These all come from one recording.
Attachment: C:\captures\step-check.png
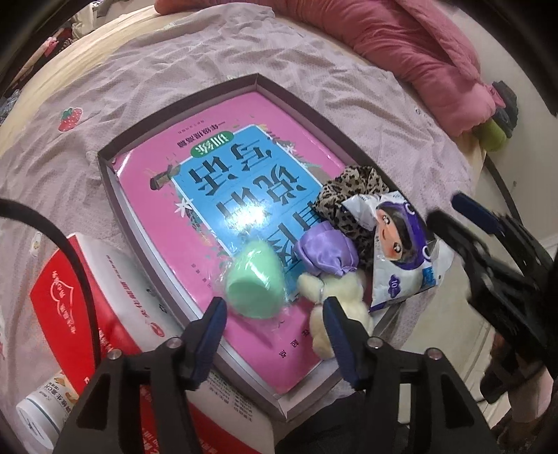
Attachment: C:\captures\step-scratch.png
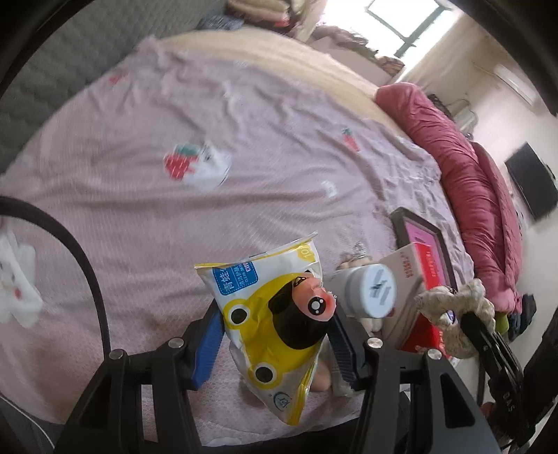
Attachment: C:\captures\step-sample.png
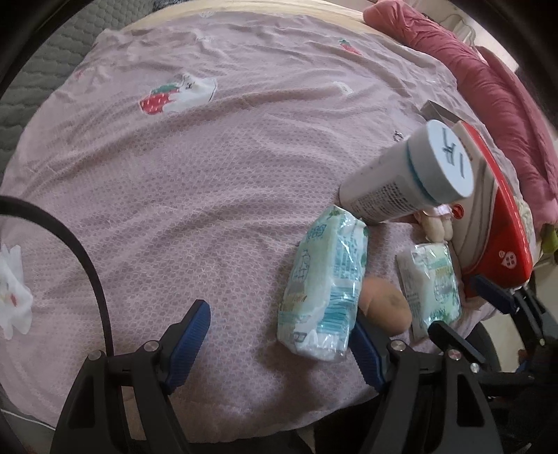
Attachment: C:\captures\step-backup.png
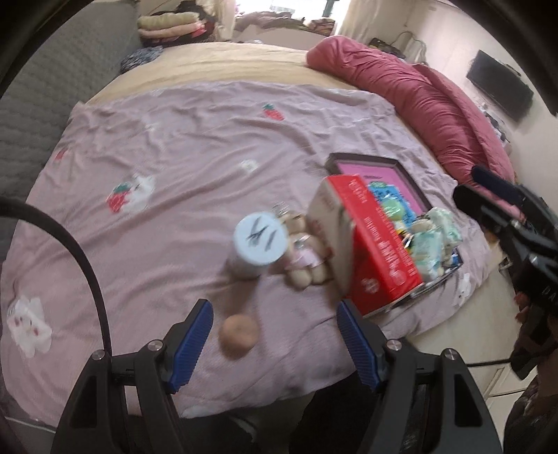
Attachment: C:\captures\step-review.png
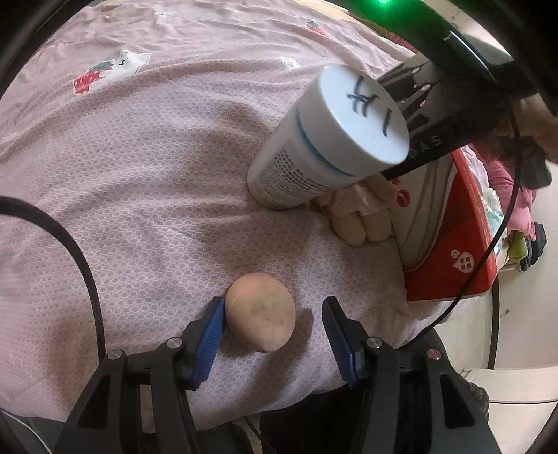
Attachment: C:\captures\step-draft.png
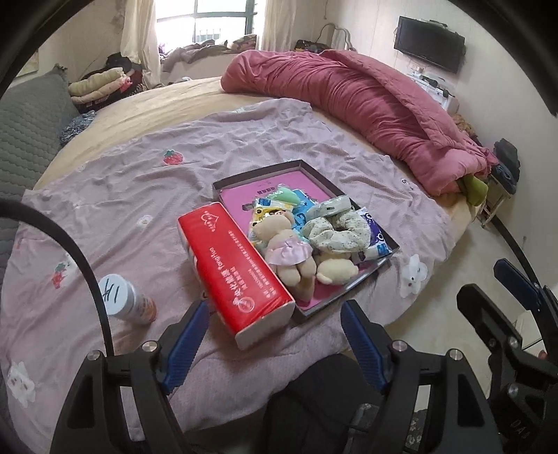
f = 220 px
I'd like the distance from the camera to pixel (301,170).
497 mm.
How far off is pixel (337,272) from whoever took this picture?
286 mm.
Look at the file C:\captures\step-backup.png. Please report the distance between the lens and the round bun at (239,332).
199 mm.
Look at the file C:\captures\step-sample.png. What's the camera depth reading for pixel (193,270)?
130 mm.
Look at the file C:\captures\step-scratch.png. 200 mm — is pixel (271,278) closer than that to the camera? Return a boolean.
True
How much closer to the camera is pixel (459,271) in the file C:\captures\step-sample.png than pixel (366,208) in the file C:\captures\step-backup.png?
82 mm.
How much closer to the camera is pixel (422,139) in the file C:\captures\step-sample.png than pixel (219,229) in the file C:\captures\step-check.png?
97 mm.
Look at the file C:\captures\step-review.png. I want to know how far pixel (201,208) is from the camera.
128 mm.
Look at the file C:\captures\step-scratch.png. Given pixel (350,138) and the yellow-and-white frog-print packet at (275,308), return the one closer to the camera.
The yellow-and-white frog-print packet at (275,308).
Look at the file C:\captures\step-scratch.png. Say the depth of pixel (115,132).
214 mm.
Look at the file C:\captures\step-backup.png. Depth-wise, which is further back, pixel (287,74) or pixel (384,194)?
Pixel (287,74).
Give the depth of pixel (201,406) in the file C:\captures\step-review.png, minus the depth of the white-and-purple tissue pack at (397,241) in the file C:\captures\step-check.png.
-42 mm.
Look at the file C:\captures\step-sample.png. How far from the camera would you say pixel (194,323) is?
94 mm.
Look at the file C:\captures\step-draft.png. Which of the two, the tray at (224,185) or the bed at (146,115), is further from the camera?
The bed.
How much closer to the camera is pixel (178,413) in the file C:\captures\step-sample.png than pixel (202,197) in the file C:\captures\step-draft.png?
310 mm.
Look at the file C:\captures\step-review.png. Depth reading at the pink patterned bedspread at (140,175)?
114 mm.
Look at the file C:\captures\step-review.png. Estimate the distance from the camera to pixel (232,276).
124 mm.
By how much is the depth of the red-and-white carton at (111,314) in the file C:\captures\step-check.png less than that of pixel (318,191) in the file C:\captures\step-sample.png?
88 mm.
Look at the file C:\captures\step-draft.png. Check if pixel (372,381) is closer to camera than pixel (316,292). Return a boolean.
True
